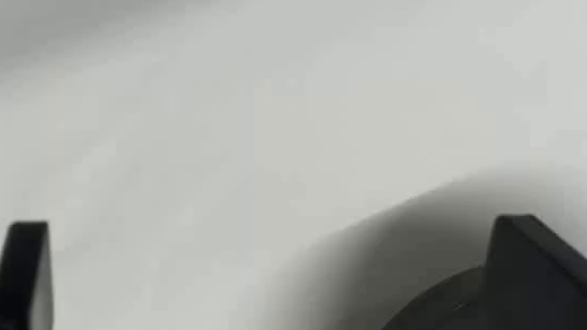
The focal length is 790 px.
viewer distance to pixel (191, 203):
36.0 cm.
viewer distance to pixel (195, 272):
36.3 cm.
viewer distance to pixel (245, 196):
36.4 cm.
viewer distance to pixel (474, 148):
38.1 cm.
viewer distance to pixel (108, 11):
34.4 cm.
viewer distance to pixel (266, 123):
36.2 cm.
